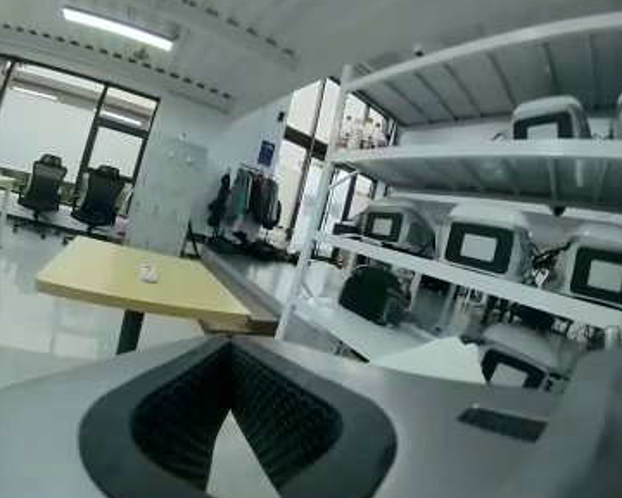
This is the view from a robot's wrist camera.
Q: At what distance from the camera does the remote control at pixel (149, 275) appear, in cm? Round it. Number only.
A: 70
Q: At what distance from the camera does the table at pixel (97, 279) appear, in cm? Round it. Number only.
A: 54
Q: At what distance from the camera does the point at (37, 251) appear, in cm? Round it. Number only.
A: 180
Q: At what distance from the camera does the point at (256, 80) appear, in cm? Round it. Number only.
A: 314
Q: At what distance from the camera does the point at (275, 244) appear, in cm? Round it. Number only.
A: 529
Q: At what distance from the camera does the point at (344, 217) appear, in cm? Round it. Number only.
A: 676
